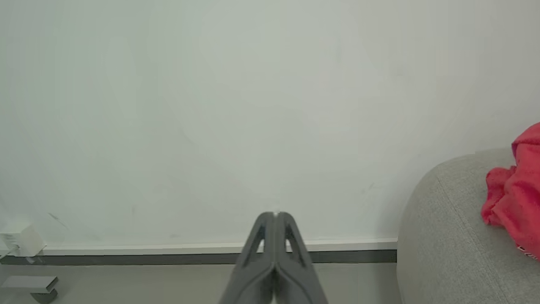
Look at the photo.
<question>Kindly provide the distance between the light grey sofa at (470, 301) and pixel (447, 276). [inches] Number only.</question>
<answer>1.7</answer>
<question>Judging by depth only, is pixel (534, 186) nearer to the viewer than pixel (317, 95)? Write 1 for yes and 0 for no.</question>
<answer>1</answer>
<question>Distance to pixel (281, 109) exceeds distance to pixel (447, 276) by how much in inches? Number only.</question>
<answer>11.6</answer>
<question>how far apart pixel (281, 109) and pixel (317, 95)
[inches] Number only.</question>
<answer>2.8</answer>
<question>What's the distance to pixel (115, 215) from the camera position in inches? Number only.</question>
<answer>30.5</answer>
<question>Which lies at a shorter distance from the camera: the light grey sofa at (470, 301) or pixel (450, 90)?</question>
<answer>light grey sofa at (470, 301)</answer>
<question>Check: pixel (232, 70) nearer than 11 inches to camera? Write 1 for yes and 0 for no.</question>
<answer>0</answer>
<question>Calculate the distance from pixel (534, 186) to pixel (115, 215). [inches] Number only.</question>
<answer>33.0</answer>
